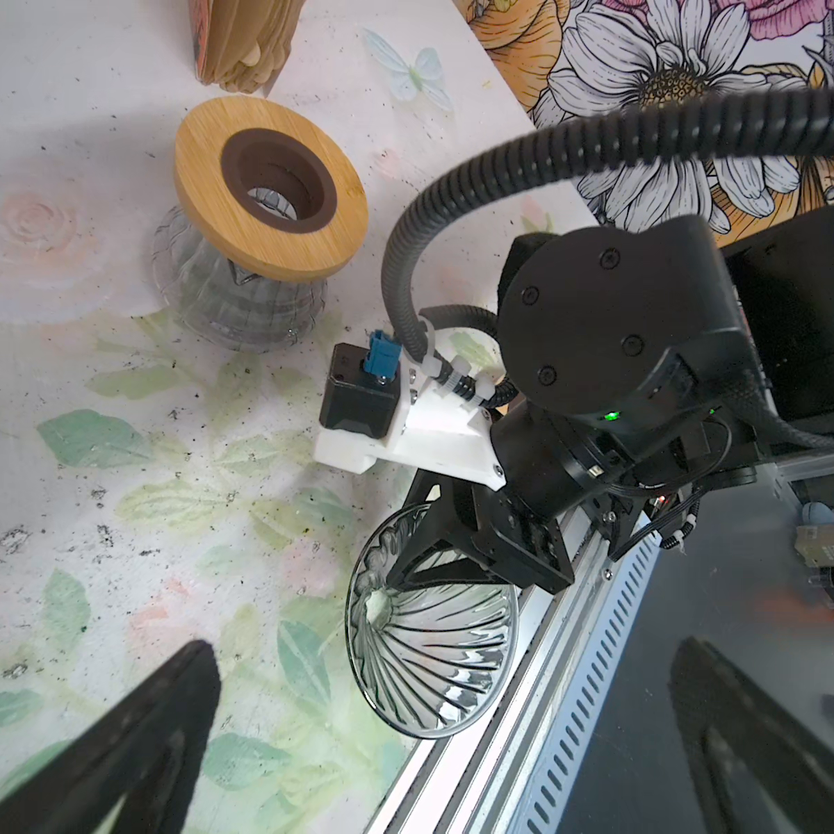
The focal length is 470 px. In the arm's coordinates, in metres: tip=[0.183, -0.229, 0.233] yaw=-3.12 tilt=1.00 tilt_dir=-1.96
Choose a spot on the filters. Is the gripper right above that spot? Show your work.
Filters: at (241, 44)
Going straight down, the gripper lands at: (235, 644)
Error right in the picture ≈ -0.067 m
Error up in the picture ≈ 0.389 m
Picture right, in the arm's axes = (cos(yaw), sin(yaw)) = (cos(-3.12), sin(-3.12)) = (-1.000, -0.022)
Picture up, in the arm's axes = (-sin(yaw), cos(yaw)) = (0.022, -1.000)
Move = error right × picture right + error up × picture up = -0.067 × (-1.000, -0.022) + 0.389 × (0.022, -1.000) = (0.076, -0.388) m
Goal = tip + move = (0.183, -0.229) + (0.076, -0.388) = (0.259, -0.617) m
Length of the move = √(0.076² + (-0.388)²) = 0.395 m
Lined up (within 0.02 m)? 0.395 ≥ 0.02, so no
